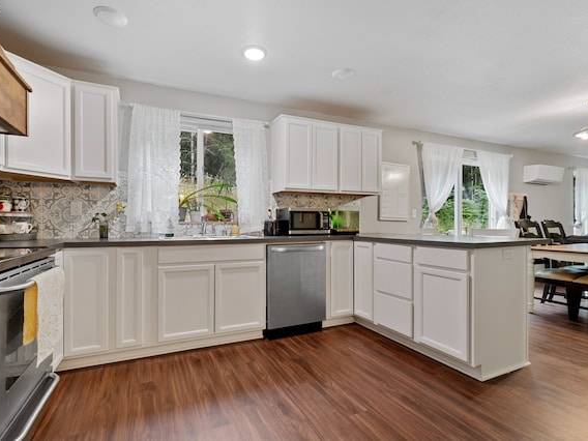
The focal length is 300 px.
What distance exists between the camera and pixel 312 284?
2950 mm

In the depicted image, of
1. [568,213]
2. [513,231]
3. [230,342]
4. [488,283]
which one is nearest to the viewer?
[488,283]

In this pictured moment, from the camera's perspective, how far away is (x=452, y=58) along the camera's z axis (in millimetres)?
2561

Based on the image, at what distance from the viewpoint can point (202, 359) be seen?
92.8 inches

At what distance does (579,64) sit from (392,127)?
1.98 m

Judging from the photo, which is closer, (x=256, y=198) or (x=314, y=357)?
(x=314, y=357)

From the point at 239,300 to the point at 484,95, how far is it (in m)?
3.32

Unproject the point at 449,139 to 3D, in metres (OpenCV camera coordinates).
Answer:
(2.44, -1.28, 4.89)

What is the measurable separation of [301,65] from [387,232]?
251 centimetres

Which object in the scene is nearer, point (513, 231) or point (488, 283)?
point (488, 283)

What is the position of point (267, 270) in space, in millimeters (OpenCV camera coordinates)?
(-245, 456, 2762)

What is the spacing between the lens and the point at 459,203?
5030 millimetres

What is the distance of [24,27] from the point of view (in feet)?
6.68

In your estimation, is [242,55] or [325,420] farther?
[242,55]

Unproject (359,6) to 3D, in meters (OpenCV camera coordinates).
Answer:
(0.41, -1.34, 1.93)

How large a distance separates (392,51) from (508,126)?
9.91 ft

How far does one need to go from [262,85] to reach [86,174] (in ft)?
5.85

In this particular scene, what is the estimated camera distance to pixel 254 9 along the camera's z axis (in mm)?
1932

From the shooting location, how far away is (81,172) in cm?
235

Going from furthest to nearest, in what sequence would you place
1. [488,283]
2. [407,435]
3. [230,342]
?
[230,342] > [488,283] > [407,435]

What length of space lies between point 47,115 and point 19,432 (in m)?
1.98

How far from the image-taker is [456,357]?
7.08 feet

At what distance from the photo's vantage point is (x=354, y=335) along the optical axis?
2.92 m
